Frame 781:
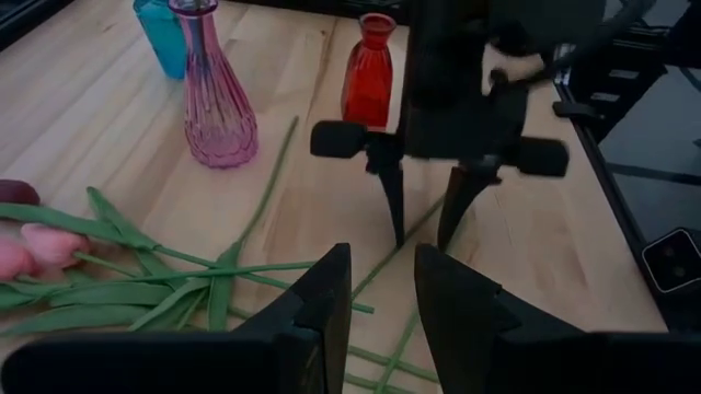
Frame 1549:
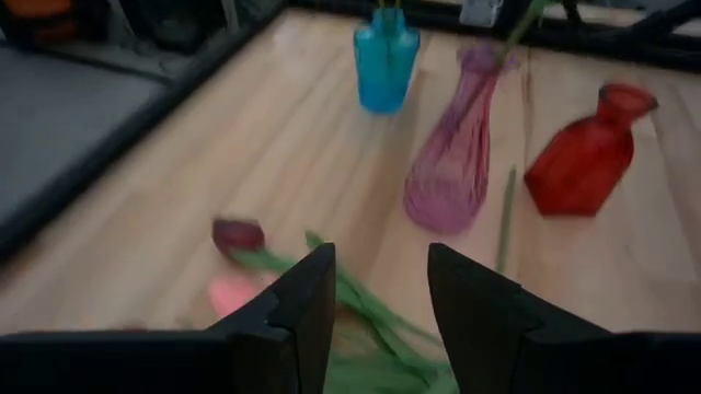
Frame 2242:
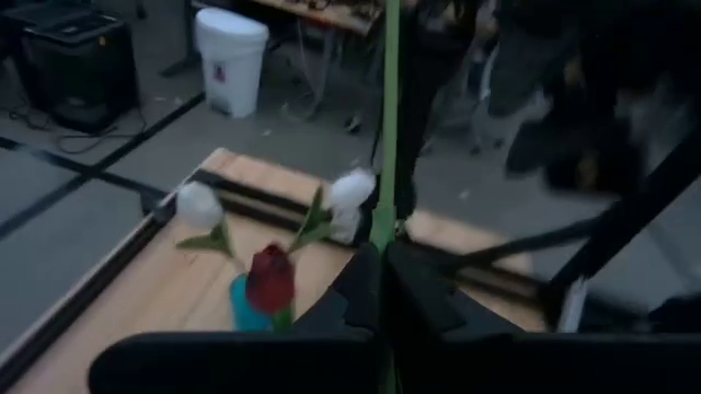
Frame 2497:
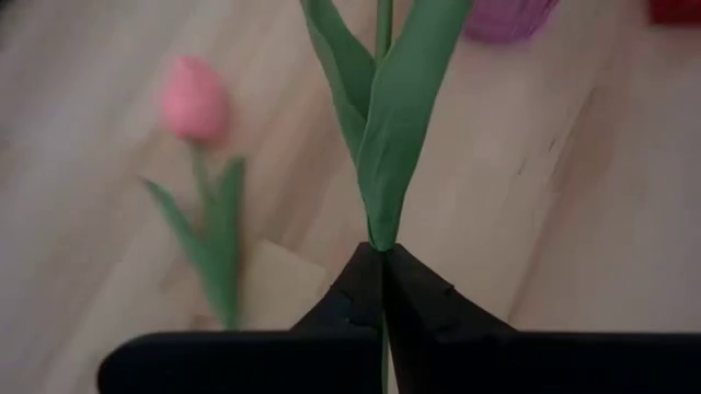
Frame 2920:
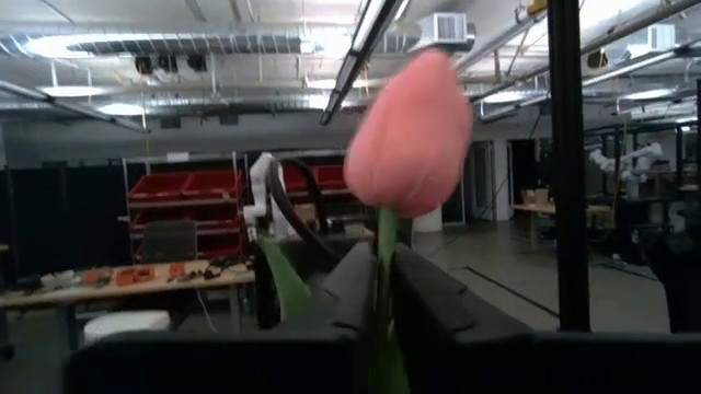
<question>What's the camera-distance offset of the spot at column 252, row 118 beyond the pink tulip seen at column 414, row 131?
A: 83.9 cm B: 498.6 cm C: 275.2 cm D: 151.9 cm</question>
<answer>B</answer>
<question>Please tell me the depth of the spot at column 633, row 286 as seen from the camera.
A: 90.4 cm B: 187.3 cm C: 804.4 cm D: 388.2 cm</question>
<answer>D</answer>
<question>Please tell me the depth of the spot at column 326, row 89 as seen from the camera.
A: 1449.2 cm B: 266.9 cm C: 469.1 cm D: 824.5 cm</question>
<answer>C</answer>
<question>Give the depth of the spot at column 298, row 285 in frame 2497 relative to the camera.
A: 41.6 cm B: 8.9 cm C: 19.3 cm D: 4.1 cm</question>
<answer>C</answer>
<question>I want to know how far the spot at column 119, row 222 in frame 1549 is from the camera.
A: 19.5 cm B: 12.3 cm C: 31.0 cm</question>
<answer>C</answer>
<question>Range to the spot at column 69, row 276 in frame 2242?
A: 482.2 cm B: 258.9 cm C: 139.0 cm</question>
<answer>C</answer>
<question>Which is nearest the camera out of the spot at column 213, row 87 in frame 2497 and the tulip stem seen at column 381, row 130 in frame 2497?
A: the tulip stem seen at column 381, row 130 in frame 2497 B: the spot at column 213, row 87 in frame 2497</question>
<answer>A</answer>
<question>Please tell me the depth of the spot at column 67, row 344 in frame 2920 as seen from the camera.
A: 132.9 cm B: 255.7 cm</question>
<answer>B</answer>
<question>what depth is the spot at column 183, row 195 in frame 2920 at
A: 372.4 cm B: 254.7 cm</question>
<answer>A</answer>
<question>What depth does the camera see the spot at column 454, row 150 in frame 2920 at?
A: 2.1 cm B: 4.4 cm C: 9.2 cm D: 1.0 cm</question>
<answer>C</answer>
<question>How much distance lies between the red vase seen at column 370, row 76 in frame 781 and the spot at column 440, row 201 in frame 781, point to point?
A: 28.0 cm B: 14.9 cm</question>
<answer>B</answer>
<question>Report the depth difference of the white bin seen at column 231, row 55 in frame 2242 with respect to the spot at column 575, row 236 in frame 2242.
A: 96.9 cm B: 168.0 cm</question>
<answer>B</answer>
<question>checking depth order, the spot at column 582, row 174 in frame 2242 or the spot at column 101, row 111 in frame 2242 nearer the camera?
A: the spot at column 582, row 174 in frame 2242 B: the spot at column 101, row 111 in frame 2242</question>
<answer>A</answer>
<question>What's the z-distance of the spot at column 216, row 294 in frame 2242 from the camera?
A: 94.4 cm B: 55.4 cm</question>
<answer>B</answer>
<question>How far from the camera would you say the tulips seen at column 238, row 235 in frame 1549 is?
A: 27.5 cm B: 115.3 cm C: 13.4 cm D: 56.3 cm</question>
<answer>A</answer>
